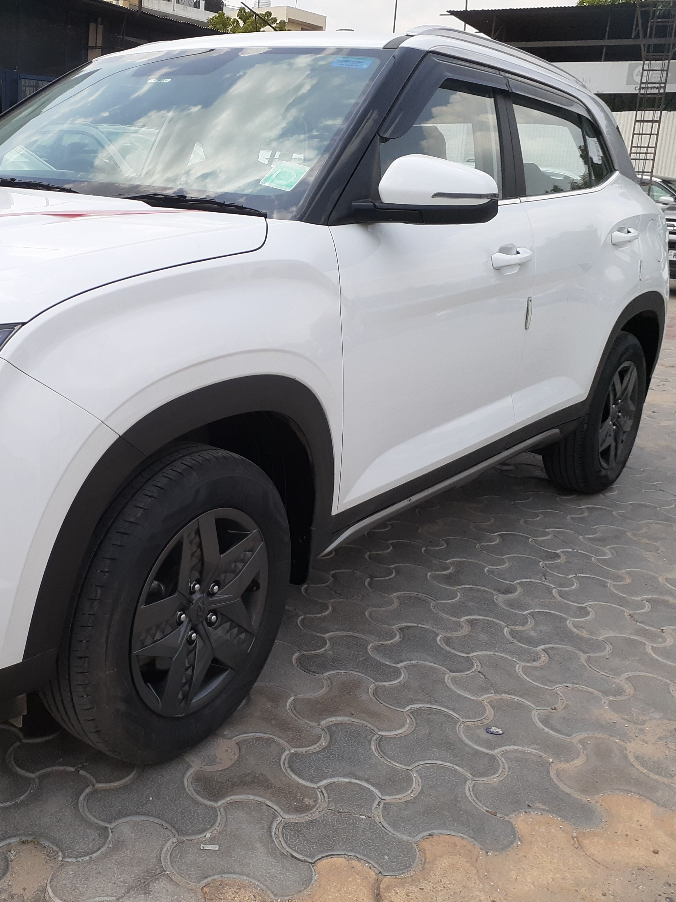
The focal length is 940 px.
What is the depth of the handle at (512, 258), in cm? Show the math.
Opposite edges: (491, 258), (532, 258)
True size ≈ 12.2 cm
Apparent size = 532 - 491 = 41 px
Depth = focal length · true size / apparent size = 940 · 12.2 / 41 = 279.7 cm
